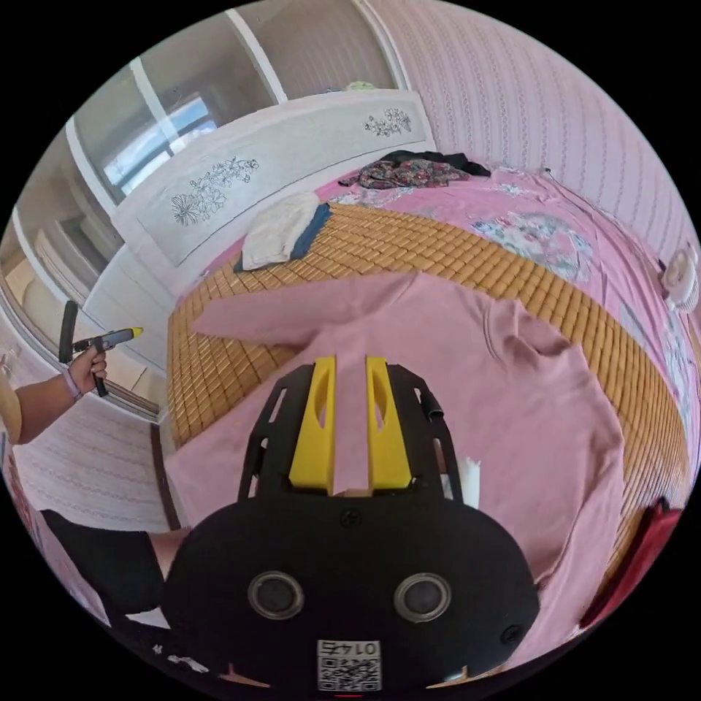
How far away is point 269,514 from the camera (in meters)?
0.04

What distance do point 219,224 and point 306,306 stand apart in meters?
0.75

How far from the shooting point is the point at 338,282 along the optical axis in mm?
370

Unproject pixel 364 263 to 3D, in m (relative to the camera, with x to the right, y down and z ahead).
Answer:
(0.028, -0.194, 0.397)

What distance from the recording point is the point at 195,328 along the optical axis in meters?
0.49

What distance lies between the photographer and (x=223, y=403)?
32.0 cm

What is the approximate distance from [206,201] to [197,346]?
67.2 centimetres

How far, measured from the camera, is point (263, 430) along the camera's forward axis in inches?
2.86

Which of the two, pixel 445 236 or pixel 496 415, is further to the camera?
pixel 445 236

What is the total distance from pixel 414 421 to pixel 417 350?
20.0 centimetres

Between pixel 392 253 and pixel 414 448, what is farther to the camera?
pixel 392 253

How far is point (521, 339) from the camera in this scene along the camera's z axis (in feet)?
0.72

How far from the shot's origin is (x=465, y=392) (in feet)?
0.72

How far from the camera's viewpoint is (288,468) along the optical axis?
61mm

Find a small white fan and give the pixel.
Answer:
(683, 278)

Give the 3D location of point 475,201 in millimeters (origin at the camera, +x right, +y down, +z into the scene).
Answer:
(387, -481, 450)

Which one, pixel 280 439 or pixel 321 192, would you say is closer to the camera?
pixel 280 439

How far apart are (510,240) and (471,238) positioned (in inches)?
3.88
